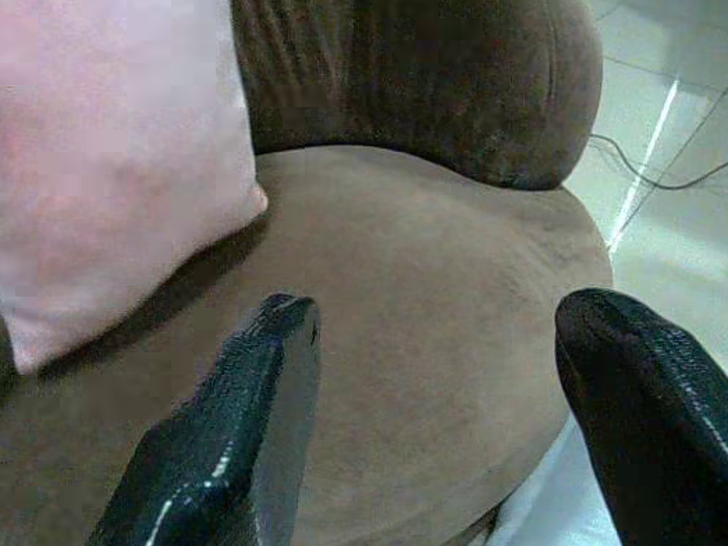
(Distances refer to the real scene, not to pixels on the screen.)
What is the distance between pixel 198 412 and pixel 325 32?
71.2 cm

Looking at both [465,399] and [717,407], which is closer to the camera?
[717,407]

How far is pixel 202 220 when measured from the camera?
0.499 metres

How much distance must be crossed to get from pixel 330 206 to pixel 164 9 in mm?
294

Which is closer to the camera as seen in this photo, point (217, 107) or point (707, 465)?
point (707, 465)

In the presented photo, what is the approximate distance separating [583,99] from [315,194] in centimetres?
32.8

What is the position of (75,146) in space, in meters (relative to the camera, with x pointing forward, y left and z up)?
(0.383, 0.191, 0.084)

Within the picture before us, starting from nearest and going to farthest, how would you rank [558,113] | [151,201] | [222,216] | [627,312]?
[627,312]
[151,201]
[222,216]
[558,113]

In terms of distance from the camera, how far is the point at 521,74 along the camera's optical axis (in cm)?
61.8

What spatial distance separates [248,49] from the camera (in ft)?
2.269

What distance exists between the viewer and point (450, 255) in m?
0.584

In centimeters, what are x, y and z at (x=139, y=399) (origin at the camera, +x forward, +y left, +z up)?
(47.1, 18.2, -10.2)

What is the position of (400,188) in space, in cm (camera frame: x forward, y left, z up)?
(69.3, -4.4, 10.4)

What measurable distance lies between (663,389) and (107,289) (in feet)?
1.505

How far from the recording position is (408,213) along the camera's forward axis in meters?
0.643

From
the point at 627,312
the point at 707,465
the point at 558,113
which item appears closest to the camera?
the point at 707,465

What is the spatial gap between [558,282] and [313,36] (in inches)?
16.66

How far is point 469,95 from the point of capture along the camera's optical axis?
666 mm

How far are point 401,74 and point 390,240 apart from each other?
0.241m

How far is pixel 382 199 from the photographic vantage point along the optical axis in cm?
66.8

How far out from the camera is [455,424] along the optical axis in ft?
1.542

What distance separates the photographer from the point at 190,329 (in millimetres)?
516

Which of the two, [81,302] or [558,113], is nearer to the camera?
[81,302]
